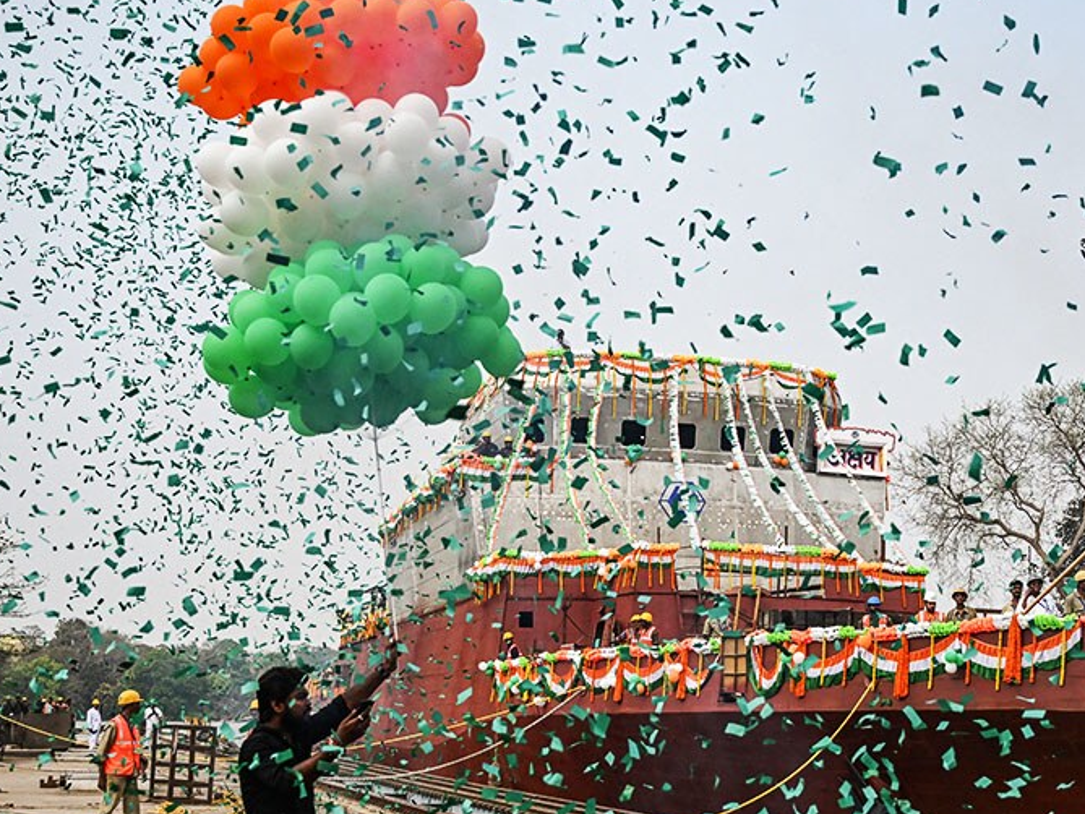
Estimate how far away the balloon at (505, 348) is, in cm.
960.2
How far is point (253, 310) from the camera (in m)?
9.203
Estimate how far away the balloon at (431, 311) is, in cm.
900.0
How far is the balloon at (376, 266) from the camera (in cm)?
905.5
